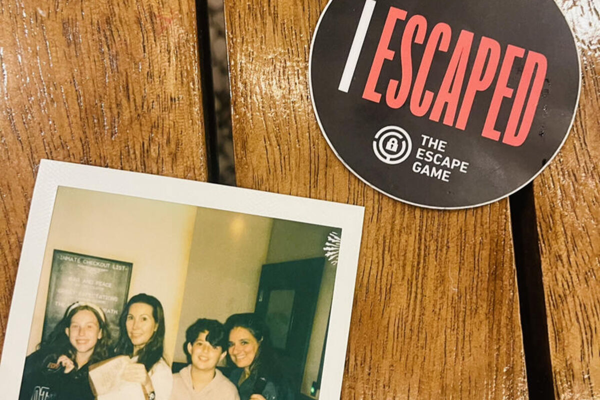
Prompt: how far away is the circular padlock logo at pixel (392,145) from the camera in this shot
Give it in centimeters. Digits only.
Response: 19.0

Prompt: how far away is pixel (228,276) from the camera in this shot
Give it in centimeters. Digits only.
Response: 18.6

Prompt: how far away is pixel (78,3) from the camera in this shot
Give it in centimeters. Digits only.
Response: 18.8

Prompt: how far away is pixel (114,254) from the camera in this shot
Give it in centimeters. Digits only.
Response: 18.5

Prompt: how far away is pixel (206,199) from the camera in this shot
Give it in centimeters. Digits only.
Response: 18.7

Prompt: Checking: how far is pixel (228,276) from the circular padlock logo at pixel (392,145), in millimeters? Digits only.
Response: 58

